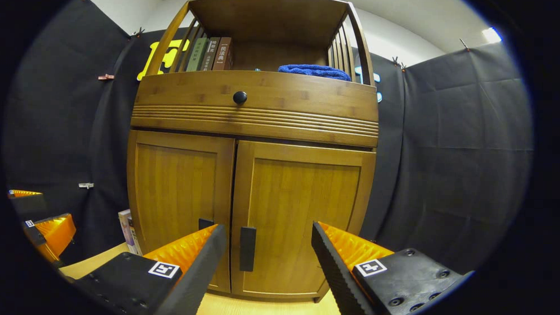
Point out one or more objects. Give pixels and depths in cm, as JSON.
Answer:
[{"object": "blue cloth", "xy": [314, 70], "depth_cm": 40.1}, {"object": "wooden shoe cabinet", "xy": [254, 113], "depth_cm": 32.5}]

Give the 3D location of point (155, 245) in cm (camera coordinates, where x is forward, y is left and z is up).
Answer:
(34.0, 32.3, -27.7)

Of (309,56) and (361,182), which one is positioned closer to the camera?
(361,182)

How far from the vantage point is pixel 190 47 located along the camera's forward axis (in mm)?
449

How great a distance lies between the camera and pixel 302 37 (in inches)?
22.80

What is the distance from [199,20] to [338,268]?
2.620 ft

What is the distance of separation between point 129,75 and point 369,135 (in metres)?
1.202

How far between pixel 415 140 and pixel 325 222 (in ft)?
2.857

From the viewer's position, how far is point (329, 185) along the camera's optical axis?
1.091ft

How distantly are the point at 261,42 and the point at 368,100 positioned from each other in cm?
59.3

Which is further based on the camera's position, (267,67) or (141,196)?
(267,67)

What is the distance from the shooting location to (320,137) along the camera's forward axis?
0.327m

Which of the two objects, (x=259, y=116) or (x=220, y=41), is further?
(x=220, y=41)

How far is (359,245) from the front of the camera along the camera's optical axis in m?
0.101

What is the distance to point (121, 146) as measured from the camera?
0.695 metres

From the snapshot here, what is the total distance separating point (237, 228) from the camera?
13.26 inches

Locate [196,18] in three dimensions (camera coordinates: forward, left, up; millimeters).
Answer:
(407, 294, 567)

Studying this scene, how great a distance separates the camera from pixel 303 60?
64.9cm
